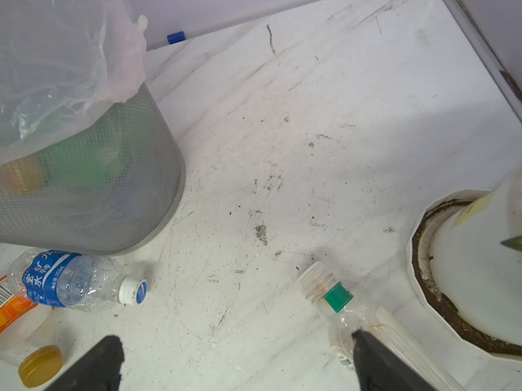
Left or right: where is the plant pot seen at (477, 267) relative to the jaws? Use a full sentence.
For alignment with the plant pot seen at (477, 267), the direction of travel is right.
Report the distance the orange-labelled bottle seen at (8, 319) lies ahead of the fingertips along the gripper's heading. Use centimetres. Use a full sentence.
The gripper's remaining advance to be level with the orange-labelled bottle seen at (8, 319) is 16.5 centimetres.
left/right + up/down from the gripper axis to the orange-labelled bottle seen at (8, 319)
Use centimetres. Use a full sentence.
Aligning the claw with the orange-labelled bottle seen at (8, 319) in the gripper's own frame takes 29.5 centimetres to the left and 18.1 centimetres down.
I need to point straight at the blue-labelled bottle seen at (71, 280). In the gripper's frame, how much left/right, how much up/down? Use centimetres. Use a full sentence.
To center the blue-labelled bottle seen at (71, 280) on the tool axis, the gripper moves 18.8 centimetres to the left and 11.3 centimetres down.
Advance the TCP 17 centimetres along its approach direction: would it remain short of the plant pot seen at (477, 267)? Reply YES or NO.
NO
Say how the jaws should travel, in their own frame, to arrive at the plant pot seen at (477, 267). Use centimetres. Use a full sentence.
In the gripper frame, the offset from the fingertips to the plant pot seen at (477, 267) is 20.2 centimetres to the right, 4.4 centimetres down and 9.4 centimetres forward.
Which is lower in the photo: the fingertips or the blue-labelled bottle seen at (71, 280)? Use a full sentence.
In the photo, the fingertips appear lower than the blue-labelled bottle seen at (71, 280).
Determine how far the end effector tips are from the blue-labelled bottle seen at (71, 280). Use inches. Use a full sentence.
The distance from the fingertips to the blue-labelled bottle seen at (71, 280) is 10.7 inches.
